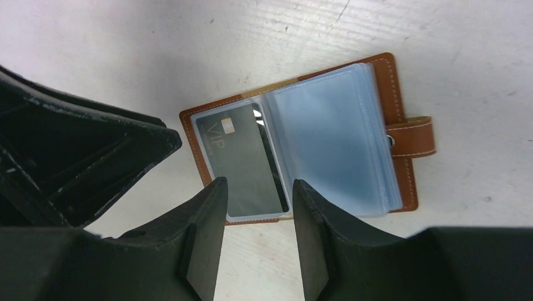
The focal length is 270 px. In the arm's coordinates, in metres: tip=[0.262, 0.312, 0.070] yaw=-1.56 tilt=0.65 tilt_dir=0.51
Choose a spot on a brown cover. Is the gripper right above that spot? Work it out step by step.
Brown cover: at (410, 131)
Spot straight below the gripper: (284, 155)
Gap right in the image ≈ 0.076 m
Gap up in the image ≈ 0.026 m
Image right, in the arm's axes = (cos(yaw), sin(yaw)) = (cos(-1.56), sin(-1.56)) = (0.011, -1.000)
Image up, in the arm's axes = (-sin(yaw), cos(yaw)) = (1.000, 0.011)
Move = gap right * image right + gap up * image up = 0.076 * (0.011, -1.000) + 0.026 * (1.000, 0.011) = (0.027, -0.076) m
Target = tip + move = (0.262, 0.312) + (0.027, -0.076) = (0.289, 0.236) m
Distance to move = sqrt(0.027^2 + (-0.076)^2) = 0.081 m
Lined up (within 0.02 m)? 0.081 >= 0.02, so no
